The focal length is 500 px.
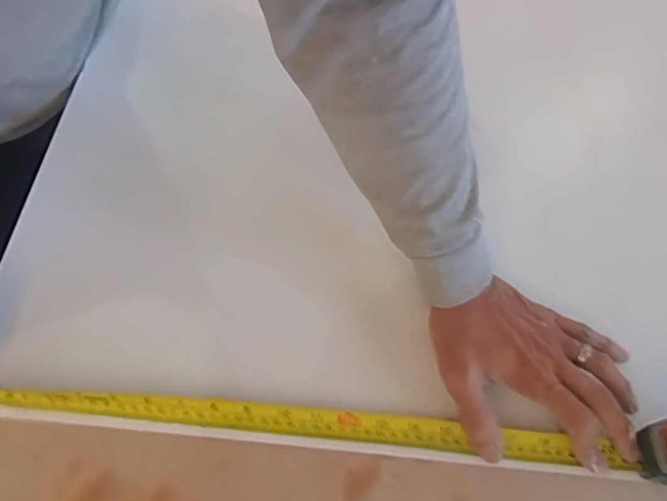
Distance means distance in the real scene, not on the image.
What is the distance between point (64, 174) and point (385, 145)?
326 mm

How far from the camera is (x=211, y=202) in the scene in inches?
20.01

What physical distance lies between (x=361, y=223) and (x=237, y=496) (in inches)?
10.05

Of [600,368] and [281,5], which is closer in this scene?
[281,5]

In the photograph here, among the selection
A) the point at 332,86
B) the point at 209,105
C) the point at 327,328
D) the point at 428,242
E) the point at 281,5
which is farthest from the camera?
the point at 209,105

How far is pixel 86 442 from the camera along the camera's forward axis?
0.368 metres

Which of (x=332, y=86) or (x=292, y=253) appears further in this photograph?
(x=292, y=253)

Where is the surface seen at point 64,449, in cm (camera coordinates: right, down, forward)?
(-19.8, 14.5, 36.5)

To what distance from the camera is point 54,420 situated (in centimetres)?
37.1

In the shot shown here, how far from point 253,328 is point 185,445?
10.9cm

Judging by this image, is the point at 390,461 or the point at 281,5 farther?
the point at 390,461

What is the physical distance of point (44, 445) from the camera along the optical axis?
0.364 meters

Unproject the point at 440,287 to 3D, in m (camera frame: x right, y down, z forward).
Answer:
(0.084, 0.028, 0.404)

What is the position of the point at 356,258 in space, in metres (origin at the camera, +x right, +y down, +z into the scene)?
(0.020, 0.007, 0.473)

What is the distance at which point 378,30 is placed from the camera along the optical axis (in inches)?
11.65

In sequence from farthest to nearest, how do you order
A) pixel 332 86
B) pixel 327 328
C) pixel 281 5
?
1. pixel 327 328
2. pixel 332 86
3. pixel 281 5

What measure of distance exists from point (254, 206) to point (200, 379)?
183 mm

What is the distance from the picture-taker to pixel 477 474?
1.291ft

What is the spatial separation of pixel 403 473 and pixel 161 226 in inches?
12.20

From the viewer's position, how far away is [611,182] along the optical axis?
77.4cm

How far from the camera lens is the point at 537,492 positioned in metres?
0.391

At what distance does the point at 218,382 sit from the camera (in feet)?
1.328

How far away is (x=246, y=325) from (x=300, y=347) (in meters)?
0.053
